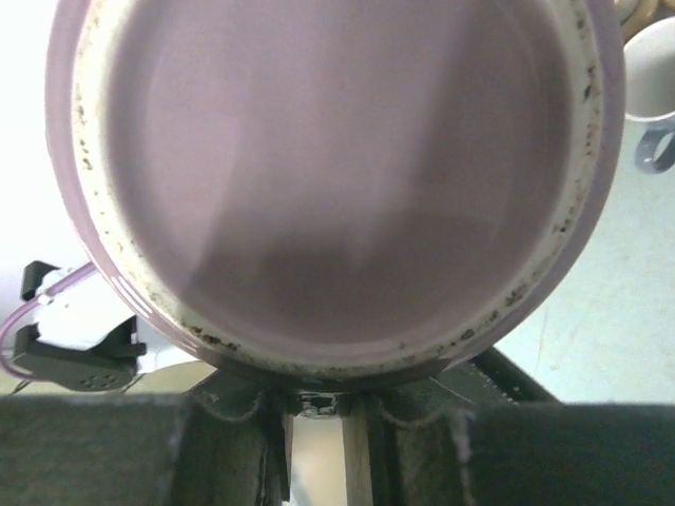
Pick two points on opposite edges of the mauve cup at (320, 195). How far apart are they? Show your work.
True size ≈ 9.1 cm
Edges: (63, 195), (605, 195)
Size in the image = 605 - 63 = 542 px
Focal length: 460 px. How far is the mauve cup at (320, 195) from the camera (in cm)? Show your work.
Depth = focal length * true size / size in the image = 460 * 9.1 / 542 = 7.7 cm
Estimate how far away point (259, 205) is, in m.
0.079
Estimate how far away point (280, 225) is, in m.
0.080
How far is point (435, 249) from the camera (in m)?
0.084
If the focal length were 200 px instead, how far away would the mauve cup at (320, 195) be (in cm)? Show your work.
Depth = focal length * true size / size in the image = 200 * 9.1 / 542 = 3.4 cm
